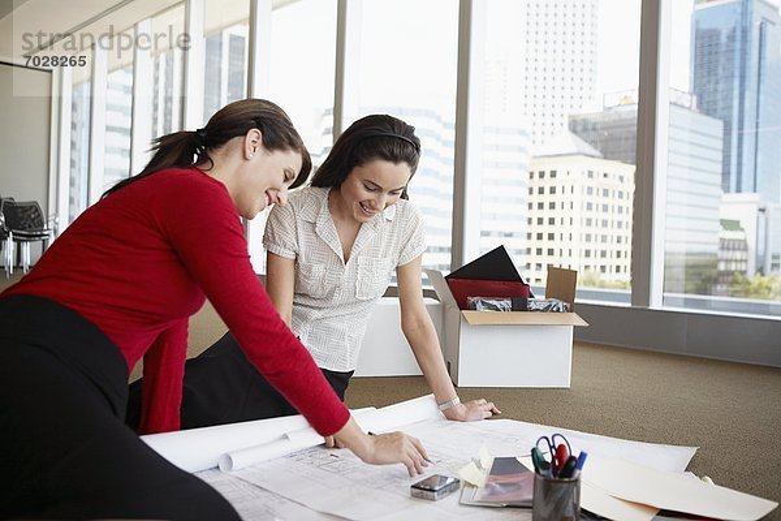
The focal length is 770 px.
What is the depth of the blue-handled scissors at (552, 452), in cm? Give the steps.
Edge pixels: (556, 433), (556, 477)
Actual span across the view ~ 6.8 cm
Apparent span = 477 - 433 = 44 px
Distance from the camera = focal length * actual span / apparent span = 770 * 6.8 / 44 = 119.0 cm
